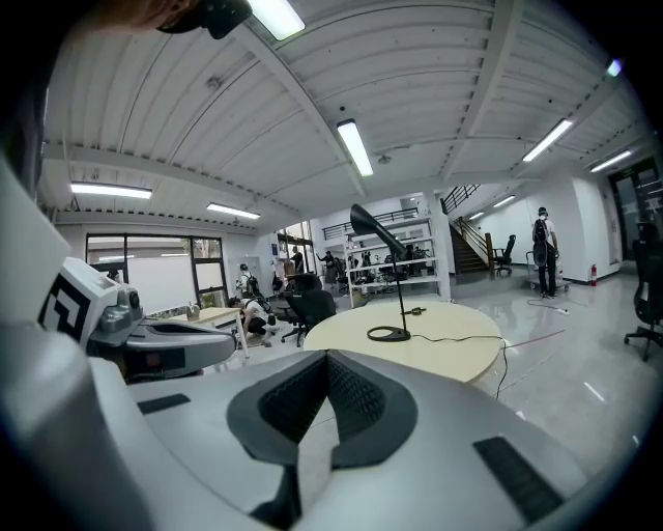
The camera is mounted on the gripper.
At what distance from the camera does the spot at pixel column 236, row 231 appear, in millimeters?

4480 millimeters

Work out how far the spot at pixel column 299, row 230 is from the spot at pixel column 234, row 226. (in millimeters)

2437 millimeters

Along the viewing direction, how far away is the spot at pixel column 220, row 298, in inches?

166.6 inches

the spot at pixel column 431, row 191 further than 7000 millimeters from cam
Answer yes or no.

no

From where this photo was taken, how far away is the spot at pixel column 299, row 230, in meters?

6.021 meters

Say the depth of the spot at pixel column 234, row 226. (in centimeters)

441.1 centimeters

